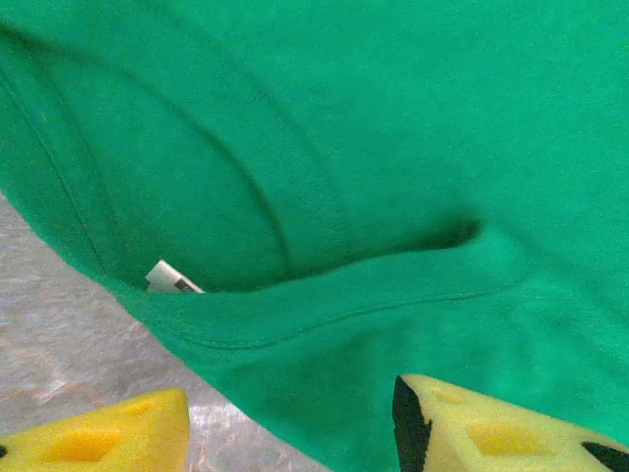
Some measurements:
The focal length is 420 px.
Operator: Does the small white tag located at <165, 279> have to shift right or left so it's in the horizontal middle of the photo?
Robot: right
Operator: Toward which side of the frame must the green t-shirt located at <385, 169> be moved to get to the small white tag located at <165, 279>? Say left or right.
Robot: left
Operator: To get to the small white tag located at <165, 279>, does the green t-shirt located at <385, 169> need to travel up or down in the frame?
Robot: down
